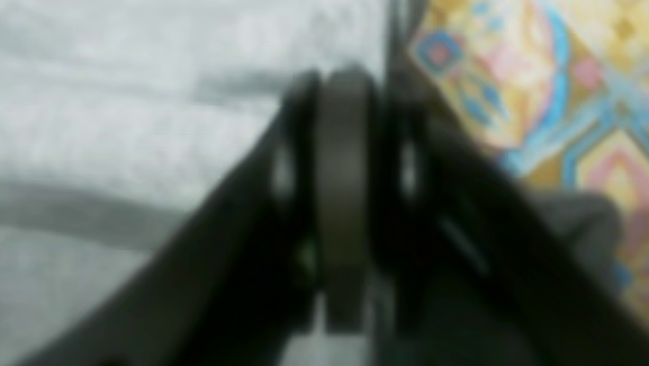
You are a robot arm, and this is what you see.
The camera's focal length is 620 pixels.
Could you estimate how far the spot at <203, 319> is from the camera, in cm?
roughly 6.7 centimetres
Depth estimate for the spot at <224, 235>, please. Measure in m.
roughly 0.081 metres
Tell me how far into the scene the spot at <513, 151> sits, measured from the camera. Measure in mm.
roughly 190 millimetres
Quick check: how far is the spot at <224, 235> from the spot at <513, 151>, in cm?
roughly 13.2 centimetres
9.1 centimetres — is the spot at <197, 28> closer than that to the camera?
no
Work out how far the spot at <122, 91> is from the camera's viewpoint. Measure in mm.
roughly 179 millimetres
